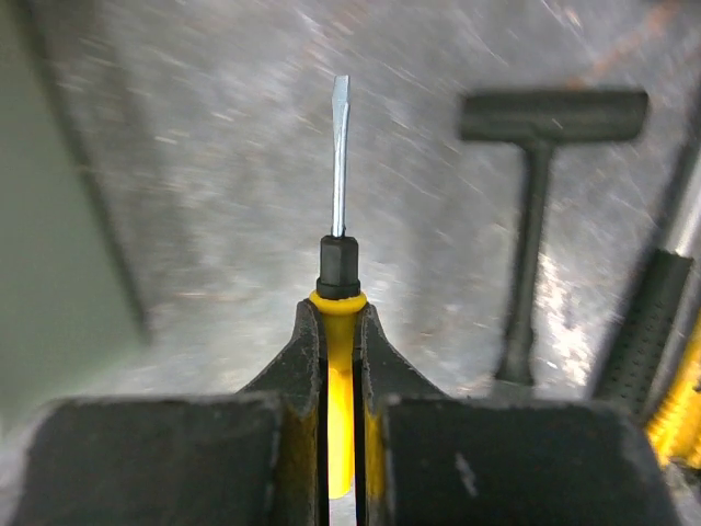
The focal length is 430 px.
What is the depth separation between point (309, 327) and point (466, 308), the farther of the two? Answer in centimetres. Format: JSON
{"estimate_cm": 9.8}
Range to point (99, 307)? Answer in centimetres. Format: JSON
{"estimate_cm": 23.9}
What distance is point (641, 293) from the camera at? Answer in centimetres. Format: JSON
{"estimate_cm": 18.3}
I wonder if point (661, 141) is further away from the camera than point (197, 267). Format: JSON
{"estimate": false}
